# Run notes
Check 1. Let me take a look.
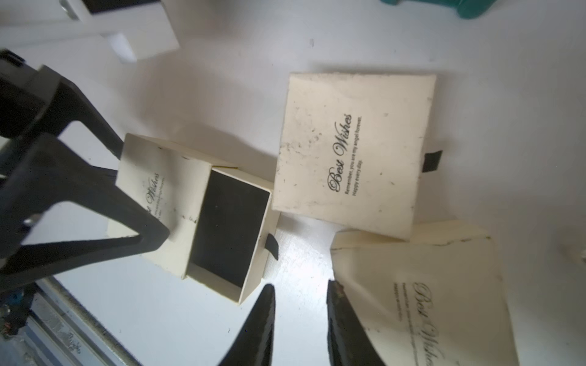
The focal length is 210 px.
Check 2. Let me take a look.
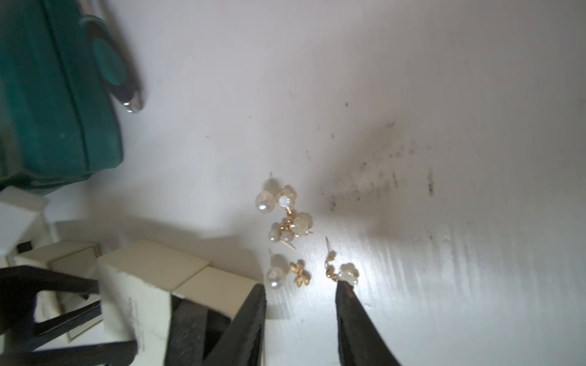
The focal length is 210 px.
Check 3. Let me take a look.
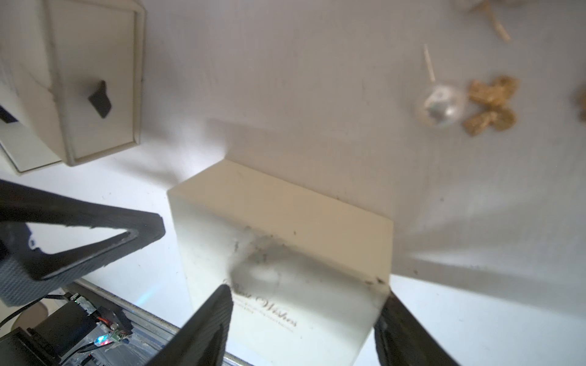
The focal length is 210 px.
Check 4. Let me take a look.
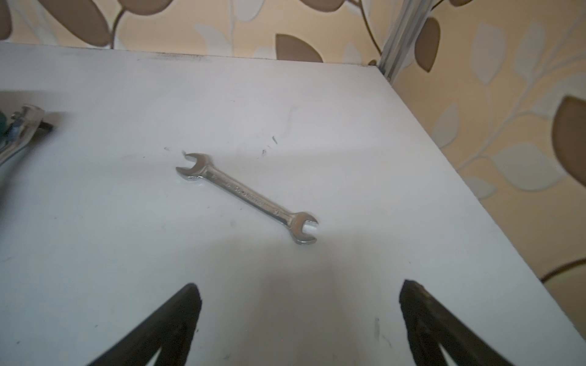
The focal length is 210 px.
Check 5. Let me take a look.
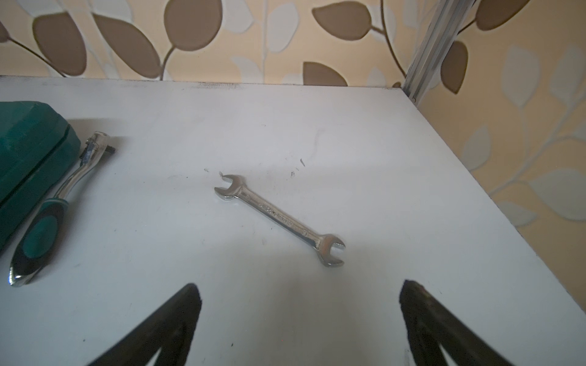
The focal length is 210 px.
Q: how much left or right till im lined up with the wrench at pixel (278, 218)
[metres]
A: left 0.016
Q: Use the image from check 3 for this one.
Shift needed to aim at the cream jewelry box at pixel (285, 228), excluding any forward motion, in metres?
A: left 0.004, up 0.038
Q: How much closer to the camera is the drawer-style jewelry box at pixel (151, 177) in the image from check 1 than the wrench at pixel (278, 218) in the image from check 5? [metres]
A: 0.055
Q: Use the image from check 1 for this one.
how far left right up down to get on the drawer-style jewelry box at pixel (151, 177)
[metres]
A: left 0.101, up 0.025
